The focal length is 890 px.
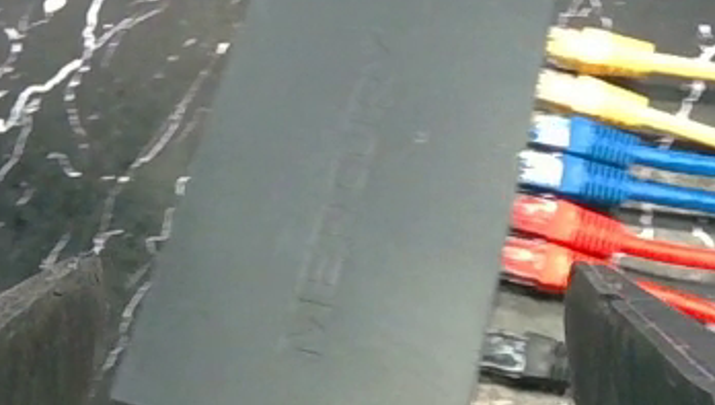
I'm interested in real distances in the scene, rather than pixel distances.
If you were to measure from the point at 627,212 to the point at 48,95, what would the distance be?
0.672ft

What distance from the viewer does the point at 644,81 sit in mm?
302

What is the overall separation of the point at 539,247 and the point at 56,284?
168 mm

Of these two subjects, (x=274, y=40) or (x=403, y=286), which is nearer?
(x=403, y=286)

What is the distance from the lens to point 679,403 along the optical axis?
0.308ft

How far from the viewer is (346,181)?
0.271 m

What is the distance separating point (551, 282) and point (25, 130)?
0.618 ft

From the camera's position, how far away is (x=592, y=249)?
0.269m

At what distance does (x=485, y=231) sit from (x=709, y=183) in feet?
0.269

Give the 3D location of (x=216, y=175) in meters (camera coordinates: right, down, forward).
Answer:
(-0.043, -0.008, 0.275)

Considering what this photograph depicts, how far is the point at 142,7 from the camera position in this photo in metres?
0.330

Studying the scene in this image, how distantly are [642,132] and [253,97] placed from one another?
0.421 ft

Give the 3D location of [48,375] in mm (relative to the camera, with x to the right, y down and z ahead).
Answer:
(-43, 24, 125)

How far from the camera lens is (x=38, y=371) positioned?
0.121 m

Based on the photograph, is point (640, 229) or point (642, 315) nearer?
point (642, 315)

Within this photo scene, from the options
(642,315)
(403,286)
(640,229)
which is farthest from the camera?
(640,229)

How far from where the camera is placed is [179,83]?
0.317m

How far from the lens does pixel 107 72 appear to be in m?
0.321

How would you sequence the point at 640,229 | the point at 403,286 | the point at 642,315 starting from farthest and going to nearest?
the point at 640,229 > the point at 403,286 > the point at 642,315

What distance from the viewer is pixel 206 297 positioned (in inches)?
10.29

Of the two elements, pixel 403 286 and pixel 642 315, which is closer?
pixel 642 315

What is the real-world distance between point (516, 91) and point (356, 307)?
84mm

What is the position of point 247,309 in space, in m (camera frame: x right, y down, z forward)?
(-0.031, 0.031, 0.259)
